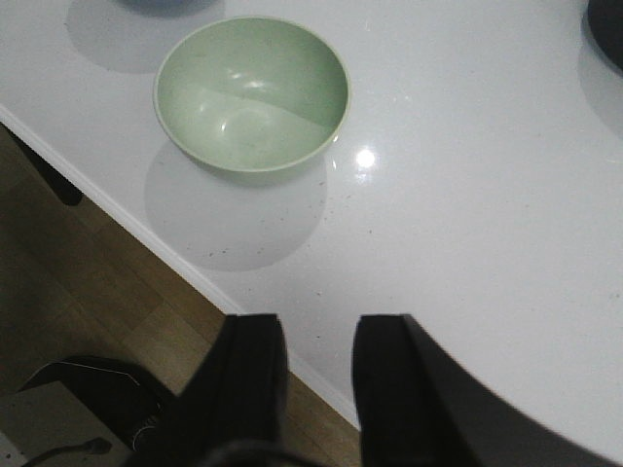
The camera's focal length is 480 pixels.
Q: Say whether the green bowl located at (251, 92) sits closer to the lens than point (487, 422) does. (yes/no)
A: no
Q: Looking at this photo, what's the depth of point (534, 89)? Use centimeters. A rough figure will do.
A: 42cm, roughly.
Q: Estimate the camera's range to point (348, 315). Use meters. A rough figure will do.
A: Estimated at 0.33m.
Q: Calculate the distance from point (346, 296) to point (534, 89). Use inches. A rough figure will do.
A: Close to 10in.
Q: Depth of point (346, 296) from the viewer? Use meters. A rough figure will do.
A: Its depth is about 0.33m.
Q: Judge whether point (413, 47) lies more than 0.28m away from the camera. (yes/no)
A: yes
